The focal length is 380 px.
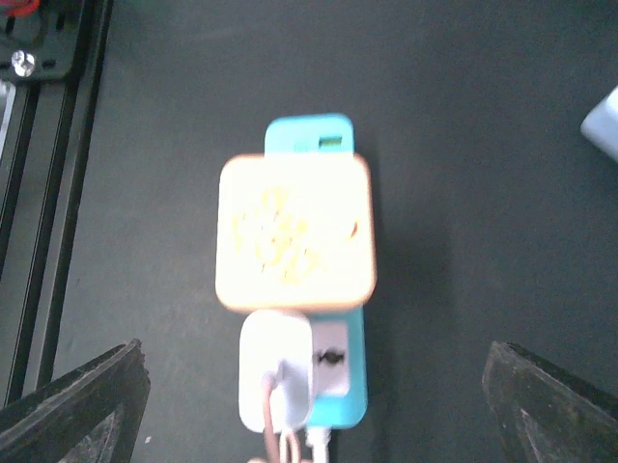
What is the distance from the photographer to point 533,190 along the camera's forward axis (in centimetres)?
21.7

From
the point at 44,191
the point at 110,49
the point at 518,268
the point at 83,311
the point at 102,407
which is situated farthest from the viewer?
the point at 110,49

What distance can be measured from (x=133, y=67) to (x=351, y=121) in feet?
0.53

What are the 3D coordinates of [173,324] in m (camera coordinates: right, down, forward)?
(-0.078, 0.055, 0.224)

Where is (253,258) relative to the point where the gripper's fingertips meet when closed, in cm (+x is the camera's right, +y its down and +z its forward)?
(-2.1, -2.4, 3.7)

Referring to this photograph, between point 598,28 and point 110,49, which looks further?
point 110,49

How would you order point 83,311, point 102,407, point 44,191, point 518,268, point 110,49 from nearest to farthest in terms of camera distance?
point 102,407 → point 518,268 → point 83,311 → point 44,191 → point 110,49

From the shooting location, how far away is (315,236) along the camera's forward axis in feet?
0.44

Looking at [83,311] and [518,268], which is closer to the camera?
[518,268]

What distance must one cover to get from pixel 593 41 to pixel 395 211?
165 millimetres

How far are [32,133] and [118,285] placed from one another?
0.432 ft

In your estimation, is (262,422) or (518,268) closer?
(262,422)

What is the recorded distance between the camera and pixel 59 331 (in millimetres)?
230

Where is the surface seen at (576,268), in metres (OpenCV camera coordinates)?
(0.149, 0.020, 0.205)

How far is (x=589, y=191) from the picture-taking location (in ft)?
0.70

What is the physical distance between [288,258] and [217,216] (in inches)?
4.57

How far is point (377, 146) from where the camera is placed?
0.23 meters

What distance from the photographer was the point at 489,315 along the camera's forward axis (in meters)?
0.20

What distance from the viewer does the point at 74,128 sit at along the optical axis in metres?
0.26

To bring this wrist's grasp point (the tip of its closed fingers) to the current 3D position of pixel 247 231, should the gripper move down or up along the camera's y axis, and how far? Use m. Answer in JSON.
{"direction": "up", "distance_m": 0.034}

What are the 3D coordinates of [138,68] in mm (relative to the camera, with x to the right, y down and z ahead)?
(-119, -118, 268)

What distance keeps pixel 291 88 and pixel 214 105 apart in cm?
5.3

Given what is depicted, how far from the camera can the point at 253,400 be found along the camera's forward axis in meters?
0.14

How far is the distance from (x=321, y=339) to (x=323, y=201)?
7.7cm

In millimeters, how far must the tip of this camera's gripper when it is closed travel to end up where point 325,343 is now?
88

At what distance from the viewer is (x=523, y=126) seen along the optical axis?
22.6 centimetres

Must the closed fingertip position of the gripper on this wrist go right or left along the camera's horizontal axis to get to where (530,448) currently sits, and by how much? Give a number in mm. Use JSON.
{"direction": "right", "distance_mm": 44}
